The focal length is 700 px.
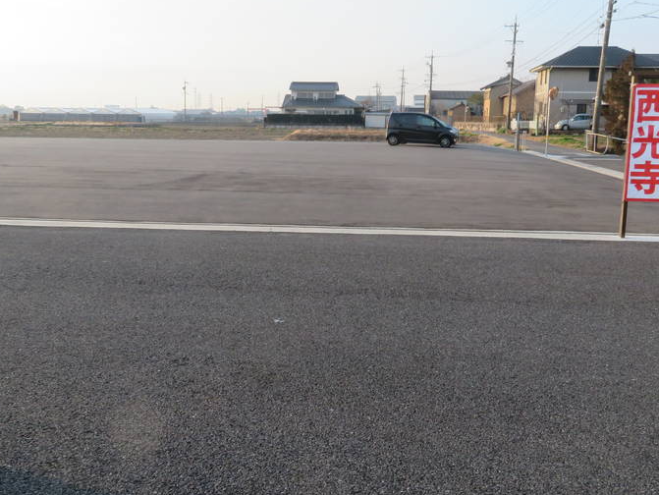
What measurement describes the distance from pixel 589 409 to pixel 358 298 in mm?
2699

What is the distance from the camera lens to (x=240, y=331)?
5425mm

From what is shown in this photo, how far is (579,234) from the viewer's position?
1013cm

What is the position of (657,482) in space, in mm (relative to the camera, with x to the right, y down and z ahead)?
(1546, 1109, 3261)

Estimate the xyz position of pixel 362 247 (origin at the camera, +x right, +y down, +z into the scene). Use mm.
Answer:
(421, -3, 8820)

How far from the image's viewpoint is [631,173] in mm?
9693

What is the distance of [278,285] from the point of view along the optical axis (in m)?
6.84

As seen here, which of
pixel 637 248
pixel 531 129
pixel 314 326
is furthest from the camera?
pixel 531 129

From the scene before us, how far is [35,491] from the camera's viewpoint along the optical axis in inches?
123

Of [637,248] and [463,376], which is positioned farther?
[637,248]

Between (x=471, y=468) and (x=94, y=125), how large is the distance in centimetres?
8023

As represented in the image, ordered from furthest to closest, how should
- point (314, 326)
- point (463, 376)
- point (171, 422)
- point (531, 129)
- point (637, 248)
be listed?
point (531, 129) > point (637, 248) > point (314, 326) > point (463, 376) > point (171, 422)

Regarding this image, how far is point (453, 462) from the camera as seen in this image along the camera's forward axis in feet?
11.3

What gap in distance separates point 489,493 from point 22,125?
257 ft

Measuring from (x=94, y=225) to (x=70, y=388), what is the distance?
611cm

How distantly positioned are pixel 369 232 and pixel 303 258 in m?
2.09

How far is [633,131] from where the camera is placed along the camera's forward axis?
9.53 meters

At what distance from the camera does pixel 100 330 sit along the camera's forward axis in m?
5.40

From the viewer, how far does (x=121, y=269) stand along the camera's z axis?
7350 mm

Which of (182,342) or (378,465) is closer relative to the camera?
(378,465)

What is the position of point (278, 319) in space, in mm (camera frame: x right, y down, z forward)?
(-418, 594, 5744)

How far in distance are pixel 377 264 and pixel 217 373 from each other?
11.6ft

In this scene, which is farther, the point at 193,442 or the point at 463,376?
the point at 463,376
